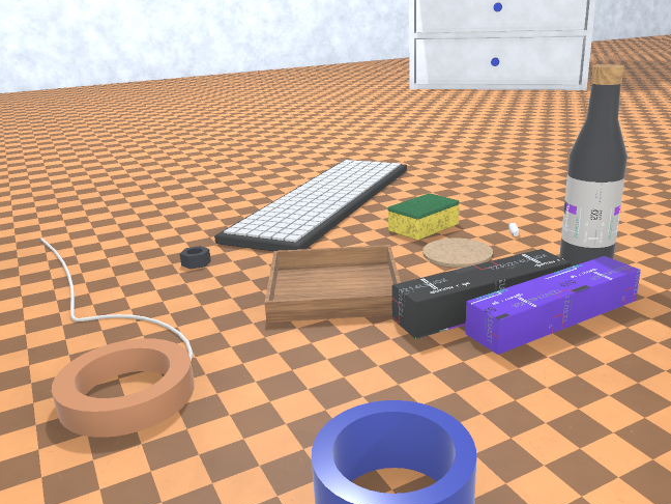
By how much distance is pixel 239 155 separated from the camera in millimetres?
1367

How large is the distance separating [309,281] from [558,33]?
1627 mm

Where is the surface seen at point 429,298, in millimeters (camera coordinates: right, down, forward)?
(89, 44, 595)

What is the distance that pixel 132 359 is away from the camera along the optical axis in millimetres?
572

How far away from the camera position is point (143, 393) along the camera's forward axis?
0.501 meters

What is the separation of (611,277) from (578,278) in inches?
1.32

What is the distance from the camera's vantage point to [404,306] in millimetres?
610

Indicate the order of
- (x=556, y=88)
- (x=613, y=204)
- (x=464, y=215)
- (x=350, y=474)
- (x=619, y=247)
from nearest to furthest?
(x=350, y=474), (x=613, y=204), (x=619, y=247), (x=464, y=215), (x=556, y=88)

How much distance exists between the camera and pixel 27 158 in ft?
4.686

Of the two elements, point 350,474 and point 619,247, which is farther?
point 619,247

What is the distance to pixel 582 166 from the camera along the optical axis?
0.665m

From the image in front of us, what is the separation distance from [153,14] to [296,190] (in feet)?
6.577

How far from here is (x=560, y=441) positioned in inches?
17.88

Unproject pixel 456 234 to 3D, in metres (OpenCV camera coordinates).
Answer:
(0.166, -0.023, 0.859)

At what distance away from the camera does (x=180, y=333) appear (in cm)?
63.2

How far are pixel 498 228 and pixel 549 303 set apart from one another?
0.305 meters

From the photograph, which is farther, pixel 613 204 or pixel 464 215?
pixel 464 215
